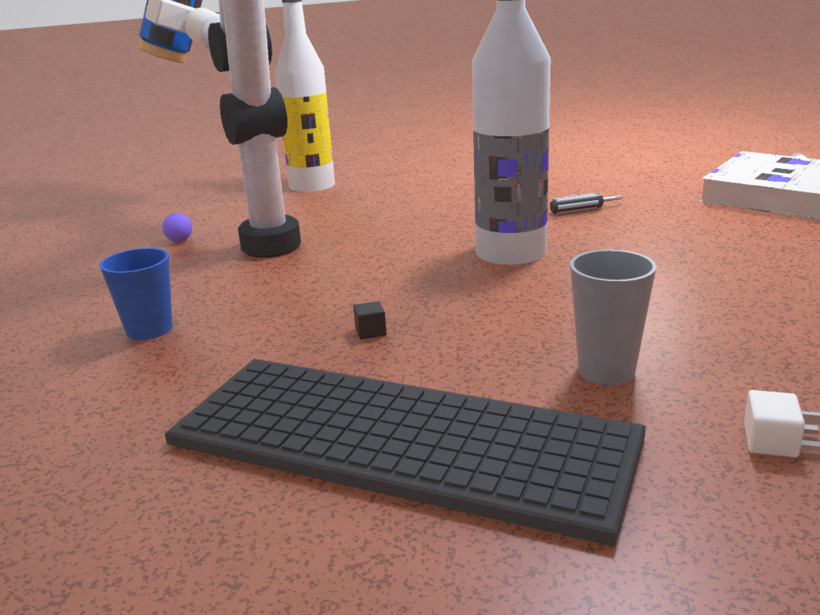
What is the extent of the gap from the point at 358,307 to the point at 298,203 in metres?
0.469

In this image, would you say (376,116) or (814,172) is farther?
(376,116)

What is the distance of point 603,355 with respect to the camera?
0.682m

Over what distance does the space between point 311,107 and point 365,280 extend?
41.6 cm

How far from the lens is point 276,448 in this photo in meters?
0.611

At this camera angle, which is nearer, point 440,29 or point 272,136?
point 272,136

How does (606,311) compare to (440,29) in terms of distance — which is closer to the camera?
(606,311)

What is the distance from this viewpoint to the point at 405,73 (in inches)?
92.09

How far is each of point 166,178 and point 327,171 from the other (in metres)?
0.319

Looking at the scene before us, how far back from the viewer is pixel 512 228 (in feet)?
3.084

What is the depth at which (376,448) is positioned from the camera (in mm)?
600

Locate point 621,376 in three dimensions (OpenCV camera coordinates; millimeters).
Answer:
(184, 60, 693)

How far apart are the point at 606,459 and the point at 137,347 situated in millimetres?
487

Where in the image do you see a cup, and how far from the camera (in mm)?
[140,291], 798 mm

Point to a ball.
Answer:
(177, 227)

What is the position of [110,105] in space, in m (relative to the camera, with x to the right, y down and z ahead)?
(-0.796, -0.537, 2.117)

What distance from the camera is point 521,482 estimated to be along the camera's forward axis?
55.3 cm

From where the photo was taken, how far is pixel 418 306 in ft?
2.840

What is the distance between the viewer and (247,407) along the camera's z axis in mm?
663
